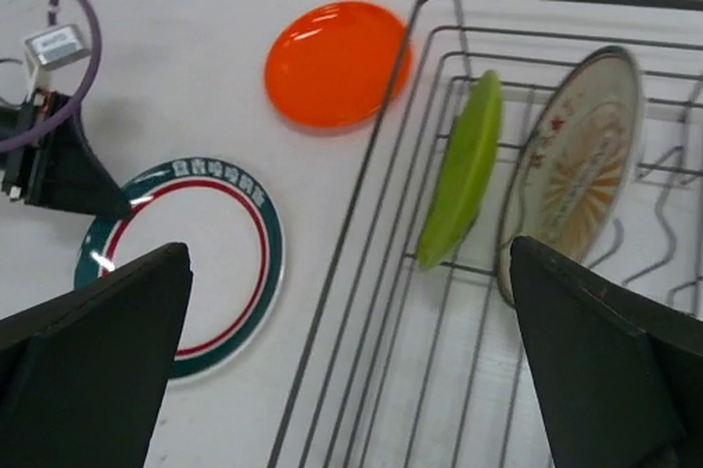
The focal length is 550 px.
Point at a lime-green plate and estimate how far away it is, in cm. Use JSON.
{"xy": [470, 155], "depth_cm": 33.4}
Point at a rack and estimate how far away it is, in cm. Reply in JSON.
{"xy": [414, 412], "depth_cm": 40.3}
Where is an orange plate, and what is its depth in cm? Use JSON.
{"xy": [330, 63], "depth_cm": 55.5}
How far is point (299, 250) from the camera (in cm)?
48.0
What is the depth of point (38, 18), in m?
0.705
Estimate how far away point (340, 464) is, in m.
0.400
